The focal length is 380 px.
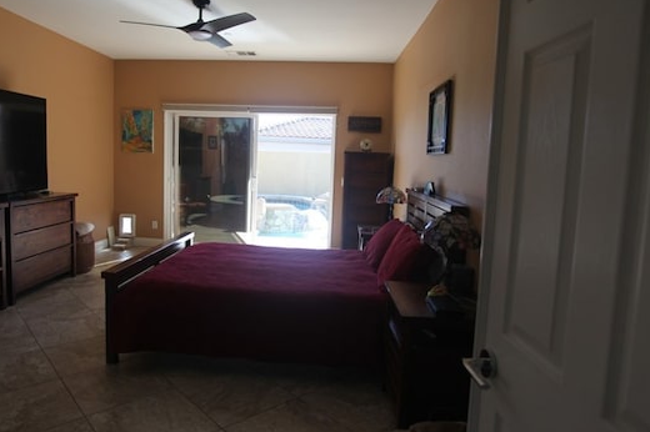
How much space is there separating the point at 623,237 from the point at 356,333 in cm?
180

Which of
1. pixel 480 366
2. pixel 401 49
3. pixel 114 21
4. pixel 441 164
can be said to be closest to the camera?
pixel 480 366

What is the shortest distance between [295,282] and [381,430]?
0.94 m

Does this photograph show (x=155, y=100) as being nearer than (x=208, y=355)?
No

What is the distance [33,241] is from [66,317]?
873mm

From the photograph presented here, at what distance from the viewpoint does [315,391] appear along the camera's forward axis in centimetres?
227

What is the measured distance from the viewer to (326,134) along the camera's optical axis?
18.1 feet

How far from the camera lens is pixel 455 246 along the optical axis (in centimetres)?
203

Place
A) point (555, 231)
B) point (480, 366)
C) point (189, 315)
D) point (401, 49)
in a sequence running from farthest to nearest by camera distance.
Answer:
point (401, 49)
point (189, 315)
point (480, 366)
point (555, 231)

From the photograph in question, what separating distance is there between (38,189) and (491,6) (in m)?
4.04

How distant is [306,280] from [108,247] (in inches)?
155

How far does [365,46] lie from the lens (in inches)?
173

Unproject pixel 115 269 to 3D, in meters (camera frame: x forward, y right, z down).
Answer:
(2.41, -1.36, 0.34)

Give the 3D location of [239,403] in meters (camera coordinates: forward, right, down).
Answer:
(2.11, -0.47, 1.02)

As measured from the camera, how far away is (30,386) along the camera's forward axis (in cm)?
211

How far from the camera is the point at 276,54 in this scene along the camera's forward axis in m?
4.77

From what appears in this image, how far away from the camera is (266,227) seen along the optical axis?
5.82m

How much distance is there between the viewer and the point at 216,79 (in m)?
5.14

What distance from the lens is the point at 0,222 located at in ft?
9.70

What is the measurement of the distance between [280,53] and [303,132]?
1.23m

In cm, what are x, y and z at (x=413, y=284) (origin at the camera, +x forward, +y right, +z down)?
(227, 50, 39)

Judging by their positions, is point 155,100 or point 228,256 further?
point 155,100

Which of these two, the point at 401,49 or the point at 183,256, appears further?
the point at 401,49
